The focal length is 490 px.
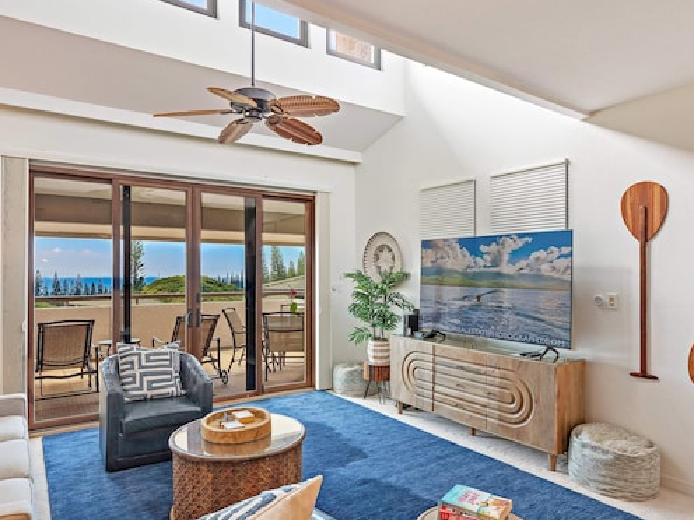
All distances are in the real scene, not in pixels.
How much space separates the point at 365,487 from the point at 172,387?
5.68 feet

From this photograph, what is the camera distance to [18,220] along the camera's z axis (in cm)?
411

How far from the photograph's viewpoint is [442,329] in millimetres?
4588

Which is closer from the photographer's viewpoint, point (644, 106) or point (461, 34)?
point (461, 34)

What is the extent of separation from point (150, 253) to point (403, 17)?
3.59m

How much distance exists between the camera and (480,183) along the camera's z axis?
4.68 m

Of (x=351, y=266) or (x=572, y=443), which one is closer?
(x=572, y=443)

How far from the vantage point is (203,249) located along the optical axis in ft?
17.4

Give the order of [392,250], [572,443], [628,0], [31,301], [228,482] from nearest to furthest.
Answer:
1. [628,0]
2. [228,482]
3. [572,443]
4. [31,301]
5. [392,250]

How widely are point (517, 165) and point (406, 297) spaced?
188 cm

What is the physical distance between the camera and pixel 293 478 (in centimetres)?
289

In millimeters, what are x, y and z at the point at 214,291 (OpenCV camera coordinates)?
(-1451, 343, 5387)

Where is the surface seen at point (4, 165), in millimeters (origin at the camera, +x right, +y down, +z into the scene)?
(-2868, -792, 4054)

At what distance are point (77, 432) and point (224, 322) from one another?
1740mm

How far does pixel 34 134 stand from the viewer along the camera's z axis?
4.25m

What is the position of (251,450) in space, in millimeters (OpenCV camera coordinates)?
(-536, 1064, 2768)

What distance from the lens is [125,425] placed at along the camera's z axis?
3477 millimetres

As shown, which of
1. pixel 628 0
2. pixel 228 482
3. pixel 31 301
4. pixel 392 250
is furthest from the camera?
pixel 392 250

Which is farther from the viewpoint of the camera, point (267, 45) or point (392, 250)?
point (392, 250)

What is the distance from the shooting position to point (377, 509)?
9.94ft

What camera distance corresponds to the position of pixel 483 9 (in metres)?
2.33

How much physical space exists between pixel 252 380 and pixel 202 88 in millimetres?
3183

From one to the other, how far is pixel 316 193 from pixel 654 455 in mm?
4102
